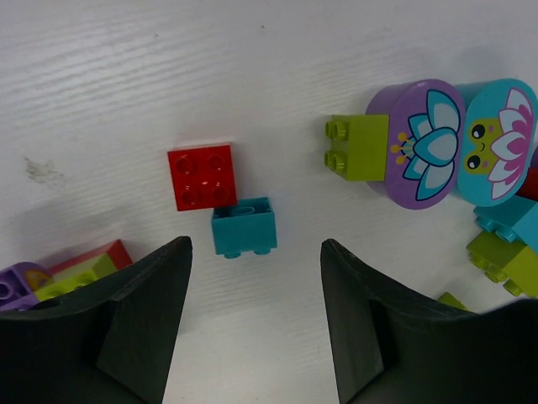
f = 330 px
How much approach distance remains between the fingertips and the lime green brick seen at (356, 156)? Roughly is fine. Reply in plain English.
Depth-wise, along the approach, the lime green brick seen at (356, 156) lies in front of the fingers by 4 centimetres.
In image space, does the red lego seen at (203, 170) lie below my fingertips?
Nope.
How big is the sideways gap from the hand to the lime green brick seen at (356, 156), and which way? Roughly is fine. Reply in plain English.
The off-center distance of the lime green brick seen at (356, 156) from the gripper centerline is 5 centimetres right.
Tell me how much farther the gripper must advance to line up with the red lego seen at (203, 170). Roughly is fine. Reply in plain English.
Along the tool axis, the red lego seen at (203, 170) sits beyond the tool tip by 4 centimetres.
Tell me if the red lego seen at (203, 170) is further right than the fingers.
Nope.
